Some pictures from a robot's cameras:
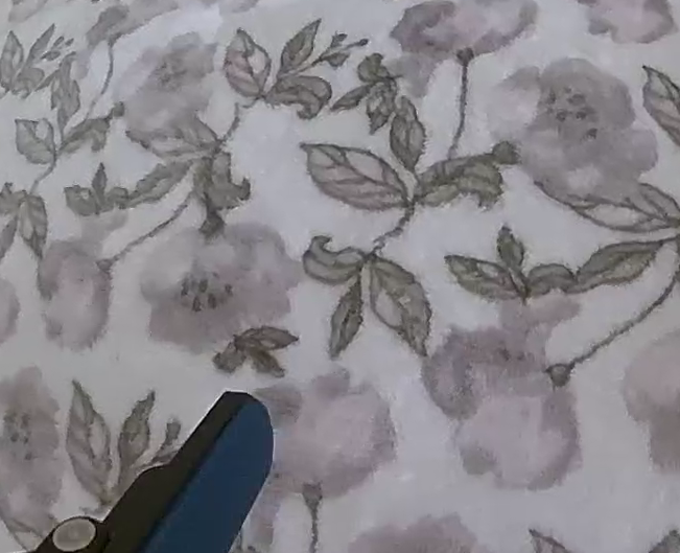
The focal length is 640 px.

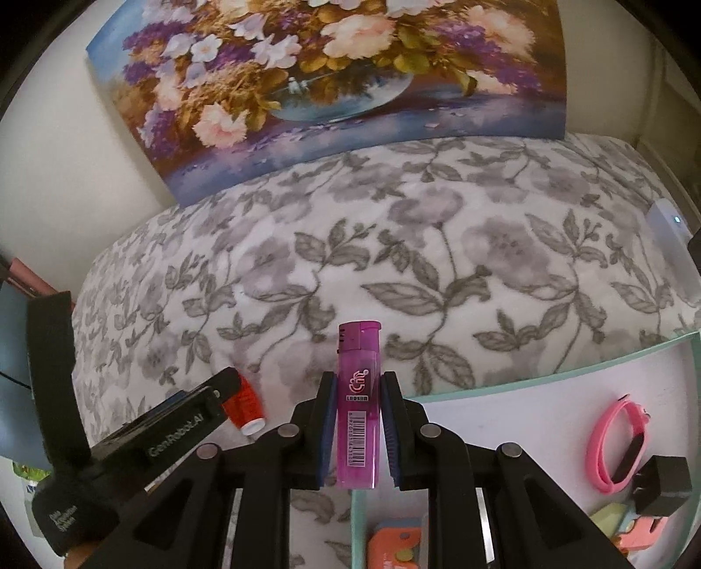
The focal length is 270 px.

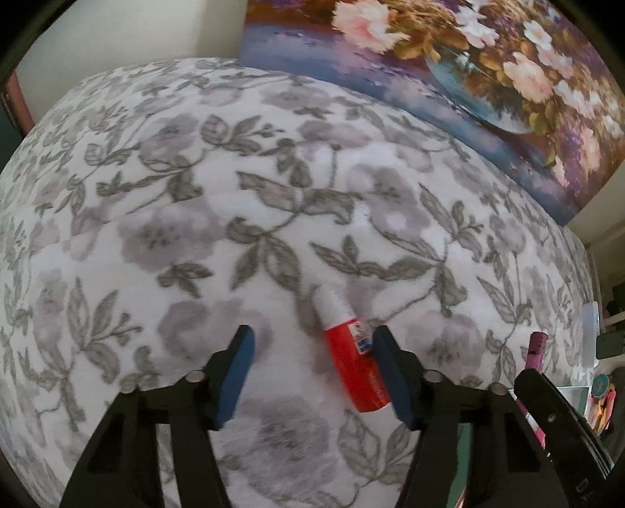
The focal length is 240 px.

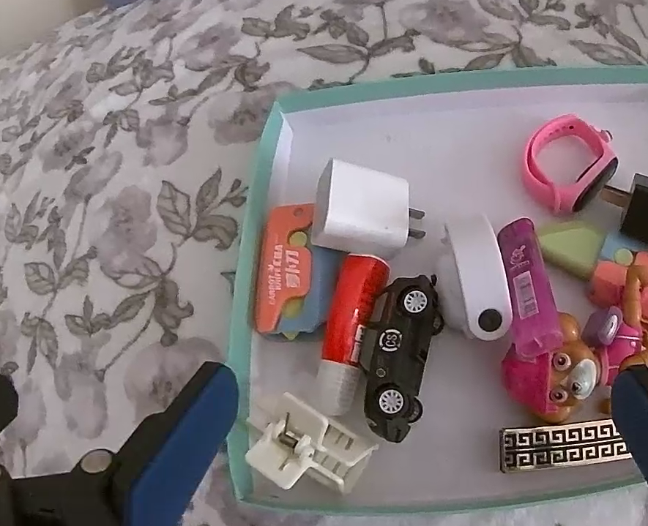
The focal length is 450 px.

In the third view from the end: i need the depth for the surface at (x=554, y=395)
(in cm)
13.3 cm.

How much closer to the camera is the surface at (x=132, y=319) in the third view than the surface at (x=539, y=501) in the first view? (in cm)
8.4 cm.

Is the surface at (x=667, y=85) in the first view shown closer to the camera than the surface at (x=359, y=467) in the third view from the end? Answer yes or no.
No.

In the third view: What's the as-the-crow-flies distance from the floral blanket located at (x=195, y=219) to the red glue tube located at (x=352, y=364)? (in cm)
13.2 cm.

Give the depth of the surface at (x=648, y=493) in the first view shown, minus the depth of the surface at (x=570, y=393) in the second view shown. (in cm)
6.2 cm.

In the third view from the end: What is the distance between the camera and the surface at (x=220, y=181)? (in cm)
33.3 cm.

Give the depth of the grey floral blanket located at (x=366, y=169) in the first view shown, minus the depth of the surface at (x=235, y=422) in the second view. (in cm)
10.4 cm.

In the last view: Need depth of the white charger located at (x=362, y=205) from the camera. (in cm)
21.1 cm.

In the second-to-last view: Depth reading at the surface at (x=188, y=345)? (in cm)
12.1 cm.

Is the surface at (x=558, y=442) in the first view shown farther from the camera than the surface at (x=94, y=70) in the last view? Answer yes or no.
No.

